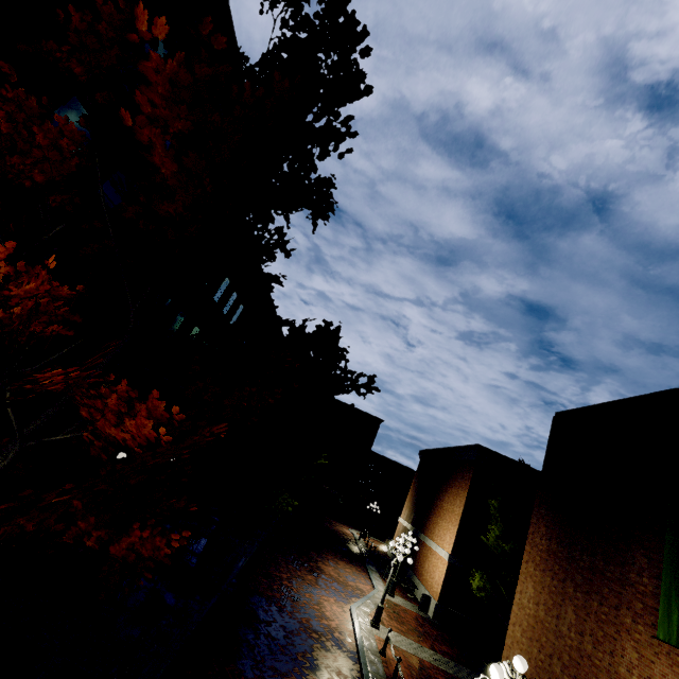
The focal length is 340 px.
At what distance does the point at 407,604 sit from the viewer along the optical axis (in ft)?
66.3

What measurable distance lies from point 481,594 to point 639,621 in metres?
10.9

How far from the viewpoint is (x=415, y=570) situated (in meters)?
25.0

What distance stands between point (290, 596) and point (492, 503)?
37.7 feet

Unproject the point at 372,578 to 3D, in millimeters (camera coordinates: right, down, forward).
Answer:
(2176, 15580, 22109)

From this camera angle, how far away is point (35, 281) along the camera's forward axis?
3.22 m

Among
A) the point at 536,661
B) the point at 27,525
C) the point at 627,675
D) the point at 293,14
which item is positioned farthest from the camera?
the point at 536,661

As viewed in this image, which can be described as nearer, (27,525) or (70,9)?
(70,9)

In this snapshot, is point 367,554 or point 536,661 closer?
point 536,661

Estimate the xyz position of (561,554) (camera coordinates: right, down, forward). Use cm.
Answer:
(821, 793, 1254)

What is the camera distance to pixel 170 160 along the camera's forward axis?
3752 millimetres

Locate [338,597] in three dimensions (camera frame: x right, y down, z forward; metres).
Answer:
(-0.03, 12.72, 16.72)

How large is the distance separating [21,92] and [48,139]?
538 millimetres

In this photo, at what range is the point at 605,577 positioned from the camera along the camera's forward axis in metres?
10.5

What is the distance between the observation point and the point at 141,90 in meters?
3.37

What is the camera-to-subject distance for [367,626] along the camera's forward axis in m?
14.6

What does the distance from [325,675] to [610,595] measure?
8861 mm

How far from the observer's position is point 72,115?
7.45 m

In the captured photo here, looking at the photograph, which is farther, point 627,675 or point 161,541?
point 627,675

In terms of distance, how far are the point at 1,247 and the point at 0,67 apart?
203 centimetres

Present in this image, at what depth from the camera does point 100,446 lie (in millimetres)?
3223

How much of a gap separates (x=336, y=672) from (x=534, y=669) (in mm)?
6892

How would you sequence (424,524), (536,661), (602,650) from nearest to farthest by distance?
(602,650) → (536,661) → (424,524)
